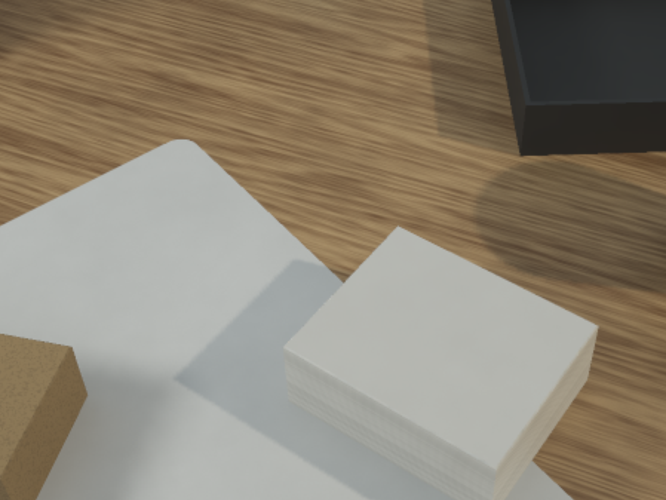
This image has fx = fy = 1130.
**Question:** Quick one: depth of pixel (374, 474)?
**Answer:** Approx. 53.6 cm

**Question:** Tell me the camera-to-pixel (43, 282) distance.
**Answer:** Approx. 62.5 cm

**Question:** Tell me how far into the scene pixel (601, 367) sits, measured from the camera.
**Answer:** Approx. 57.2 cm

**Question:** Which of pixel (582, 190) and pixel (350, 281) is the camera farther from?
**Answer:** Pixel (582, 190)

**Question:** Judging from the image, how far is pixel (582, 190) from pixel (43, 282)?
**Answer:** Approx. 31.0 cm

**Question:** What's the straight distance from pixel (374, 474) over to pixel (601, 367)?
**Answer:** Approx. 13.1 cm

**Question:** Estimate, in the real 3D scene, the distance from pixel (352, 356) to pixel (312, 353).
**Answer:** Approx. 1.9 cm

